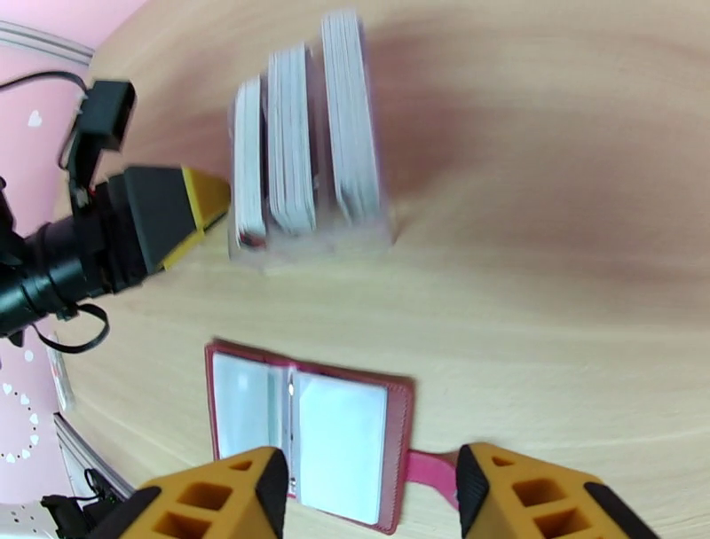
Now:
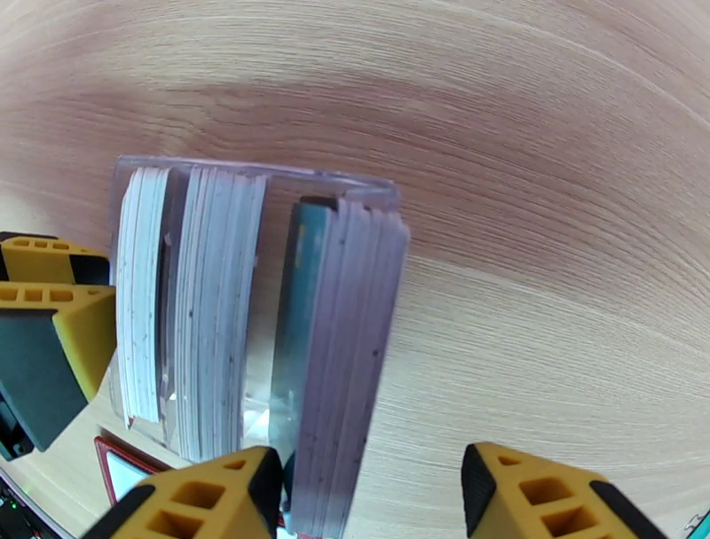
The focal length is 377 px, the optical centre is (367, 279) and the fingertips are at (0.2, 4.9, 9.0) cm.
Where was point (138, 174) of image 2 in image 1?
[242, 87]
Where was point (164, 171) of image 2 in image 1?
[257, 77]
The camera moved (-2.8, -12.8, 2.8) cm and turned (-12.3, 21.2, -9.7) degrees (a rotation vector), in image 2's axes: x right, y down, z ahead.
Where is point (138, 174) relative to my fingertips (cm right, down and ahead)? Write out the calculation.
In image 1: (242, 87)
Lens distortion: too large to triangulate
Depth ≈ 9.2 cm
Right of the camera ≈ -6.8 cm
Down from the camera ≈ -3.1 cm
From the fingertips = (right, down, depth) - fingertips = (-6.8, -3.1, 9.2) - (0.2, 4.9, 9.0) = (-7.0, -8.0, 0.2) cm
Between the fingers? no
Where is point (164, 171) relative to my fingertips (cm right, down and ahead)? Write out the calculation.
In image 1: (257, 77)
Lens distortion: too large to triangulate
Depth ≈ 9.3 cm
Right of the camera ≈ -5.9 cm
Down from the camera ≈ -3.1 cm
From the fingertips = (right, down, depth) - fingertips = (-5.9, -3.1, 9.3) - (0.2, 4.9, 9.0) = (-6.1, -8.0, 0.3) cm
Between the fingers? no
